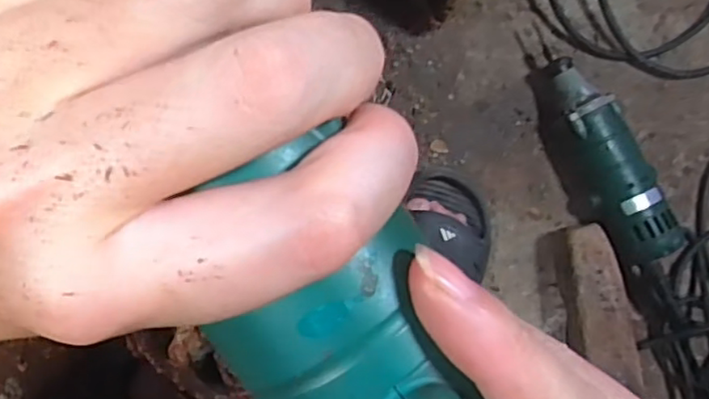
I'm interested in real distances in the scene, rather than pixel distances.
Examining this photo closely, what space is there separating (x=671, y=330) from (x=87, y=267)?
624 mm

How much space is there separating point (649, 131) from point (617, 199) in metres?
0.099

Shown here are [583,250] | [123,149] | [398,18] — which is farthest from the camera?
[398,18]

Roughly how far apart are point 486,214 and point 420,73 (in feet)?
0.494

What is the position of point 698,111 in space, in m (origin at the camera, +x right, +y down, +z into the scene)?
(0.319, -0.080, 0.658)

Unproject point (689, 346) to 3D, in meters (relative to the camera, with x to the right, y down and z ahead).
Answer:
(0.306, 0.139, 0.627)

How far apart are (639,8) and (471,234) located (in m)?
0.284

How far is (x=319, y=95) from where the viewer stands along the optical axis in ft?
0.351

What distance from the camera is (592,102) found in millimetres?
598

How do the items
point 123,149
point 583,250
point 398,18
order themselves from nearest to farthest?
point 123,149 < point 583,250 < point 398,18

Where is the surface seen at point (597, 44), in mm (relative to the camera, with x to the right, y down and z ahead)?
(227, -146, 659)

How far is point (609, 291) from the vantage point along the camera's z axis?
58.1cm

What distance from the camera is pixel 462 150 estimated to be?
638mm

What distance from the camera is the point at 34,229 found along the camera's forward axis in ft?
0.315

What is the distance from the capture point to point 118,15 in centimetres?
10.3

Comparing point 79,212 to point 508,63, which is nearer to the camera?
point 79,212

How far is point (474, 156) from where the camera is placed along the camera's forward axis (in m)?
0.637

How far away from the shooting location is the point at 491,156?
63.7 centimetres

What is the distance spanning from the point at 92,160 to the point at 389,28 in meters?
0.581

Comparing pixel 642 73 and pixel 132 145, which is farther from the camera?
pixel 642 73

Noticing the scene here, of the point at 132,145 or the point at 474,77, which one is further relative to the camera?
the point at 474,77

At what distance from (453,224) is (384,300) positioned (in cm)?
47.0

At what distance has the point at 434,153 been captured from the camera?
0.635 m
